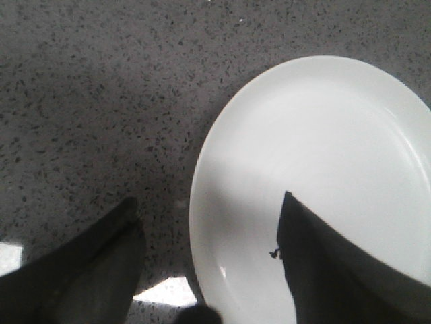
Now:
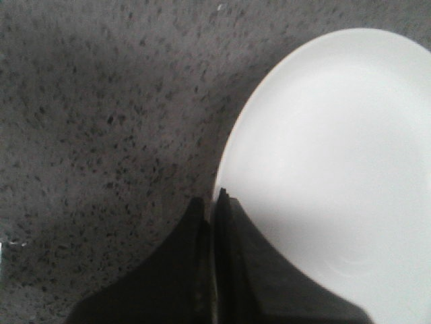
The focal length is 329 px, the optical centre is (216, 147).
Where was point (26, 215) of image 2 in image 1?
[85, 166]
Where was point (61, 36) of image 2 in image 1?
[120, 30]
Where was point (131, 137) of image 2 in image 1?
[169, 113]
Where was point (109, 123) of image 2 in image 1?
[152, 100]
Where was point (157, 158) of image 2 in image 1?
[188, 132]
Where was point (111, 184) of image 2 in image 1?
[151, 148]
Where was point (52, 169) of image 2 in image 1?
[106, 132]
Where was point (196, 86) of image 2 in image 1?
[222, 77]
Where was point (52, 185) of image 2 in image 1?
[106, 145]
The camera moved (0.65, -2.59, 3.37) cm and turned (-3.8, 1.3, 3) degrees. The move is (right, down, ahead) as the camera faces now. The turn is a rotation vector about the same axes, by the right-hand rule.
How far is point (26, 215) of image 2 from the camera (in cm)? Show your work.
In image 1: (85, 166)
Lens distortion: small
Corrected for the turn = (85, 166) rotated by (3.8, -1.3, -3) degrees = (77, 151)
Parallax in y = 151 − 215 = -64 px
Pixels from centre = 151 − 147 = 4 px
Depth = (focal length × move down − pixels from centre × move ahead) ÷ parallax = (329 × (-2.59) − 4 × 3.37) ÷ (-64) = (-852.11 − 13.48) ÷ (-64) = -865.59 ÷ (-64) = 13.5 cm
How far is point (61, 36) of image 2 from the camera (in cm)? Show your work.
In image 1: (120, 30)
Lens distortion: small
Corrected for the turn = (120, 30) rotated by (3.8, -1.3, -3) degrees = (102, 9)
Parallax in x = 102 − 61 = 41 px
Pixels from centre = 102 − 216 = -114 px
Depth = (focal length × move right − pixels from centre × move ahead) ÷ parallax = (329 × 0.65 − (-114) × 3.37) ÷ 41 = (213.85 − (-384.18)) ÷ 41 = 598.03 ÷ 41 = 14.6 cm
